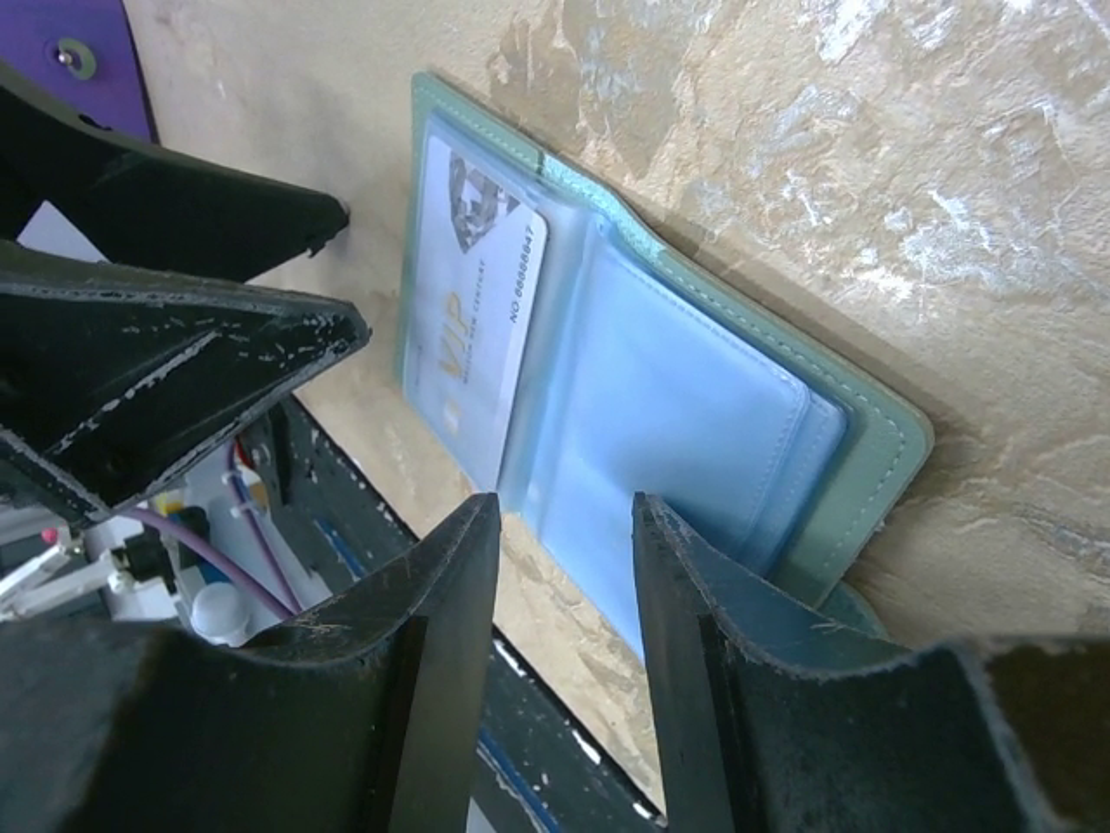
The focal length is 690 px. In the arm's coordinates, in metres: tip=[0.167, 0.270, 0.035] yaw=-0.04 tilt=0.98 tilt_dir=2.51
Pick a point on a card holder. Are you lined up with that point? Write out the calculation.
Card holder: pixel (652, 380)
Spot straight below the gripper: (609, 490)
Offset right in the image ≈ 0.014 m
Offset up in the image ≈ 0.030 m
Image right, in the arm's axes = (cos(yaw), sin(yaw)) = (cos(-0.04), sin(-0.04)) = (0.999, -0.040)
Image up, in the arm's axes = (-sin(yaw), cos(yaw)) = (0.040, 0.999)
Move = offset right × image right + offset up × image up = 0.014 × (0.999, -0.040) + 0.030 × (0.040, 0.999) = (0.015, 0.029) m
Target = tip + move = (0.167, 0.270) + (0.015, 0.029) = (0.182, 0.299) m
Distance to move = √(0.015² + 0.029²) = 0.033 m
Lined up (within 0.02 m)? 0.033 ≥ 0.02, so no
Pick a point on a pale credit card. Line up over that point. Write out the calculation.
Pale credit card: pixel (483, 242)
Spot straight below the gripper: (609, 490)
Offset right in the image ≈ -0.043 m
Offset up in the image ≈ 0.051 m
Image right, in the arm's axes = (cos(yaw), sin(yaw)) = (cos(-0.04), sin(-0.04)) = (0.999, -0.040)
Image up, in the arm's axes = (-sin(yaw), cos(yaw)) = (0.040, 0.999)
Move = offset right × image right + offset up × image up = -0.043 × (0.999, -0.040) + 0.051 × (0.040, 0.999) = (-0.041, 0.053) m
Target = tip + move = (0.167, 0.270) + (-0.041, 0.053) = (0.126, 0.323) m
Distance to move = √((-0.041)² + 0.053²) = 0.067 m
Lined up to begin with (within 0.02 m)? 0.067 ≥ 0.02, so no
